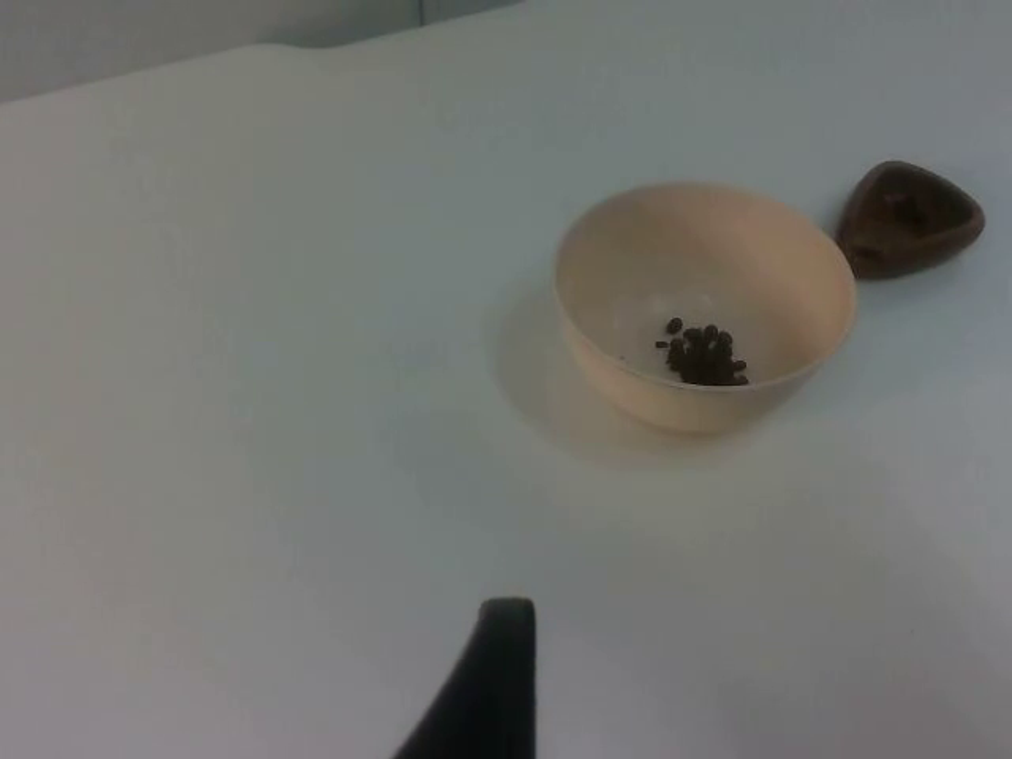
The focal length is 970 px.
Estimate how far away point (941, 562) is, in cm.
45.0
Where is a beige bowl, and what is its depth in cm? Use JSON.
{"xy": [704, 253], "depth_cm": 53.1}
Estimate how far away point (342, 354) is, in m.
0.53
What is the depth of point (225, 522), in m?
0.46
